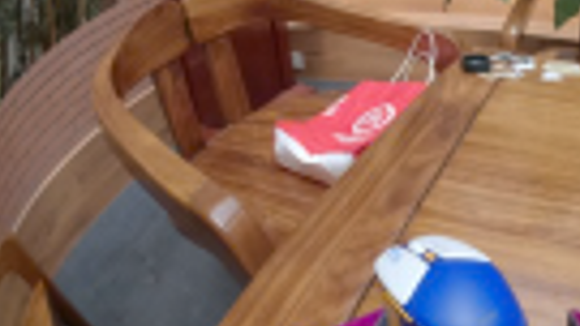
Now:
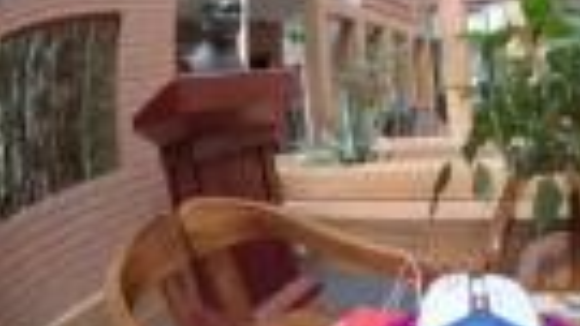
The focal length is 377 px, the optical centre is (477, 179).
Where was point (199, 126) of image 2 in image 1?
out of view
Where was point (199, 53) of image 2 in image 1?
out of view
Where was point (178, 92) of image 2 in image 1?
out of view
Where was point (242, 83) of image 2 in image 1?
out of view
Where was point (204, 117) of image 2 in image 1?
out of view
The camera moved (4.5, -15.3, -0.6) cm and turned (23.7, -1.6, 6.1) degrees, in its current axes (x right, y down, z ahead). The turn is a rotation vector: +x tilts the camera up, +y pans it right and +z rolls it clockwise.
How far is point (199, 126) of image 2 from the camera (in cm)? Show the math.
Same point in image 1: out of view, so can't triangulate
Depth ≈ 107.2 cm
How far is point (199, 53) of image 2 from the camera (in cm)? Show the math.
Same point in image 1: out of view, so can't triangulate
Depth ≈ 115.0 cm
